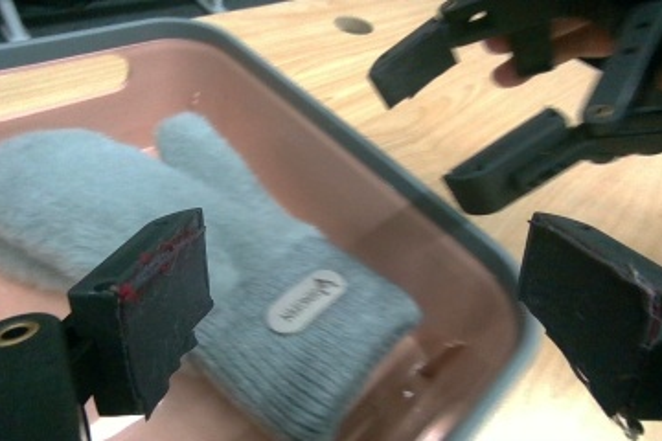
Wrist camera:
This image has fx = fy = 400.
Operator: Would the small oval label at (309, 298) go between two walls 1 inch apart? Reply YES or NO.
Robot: YES
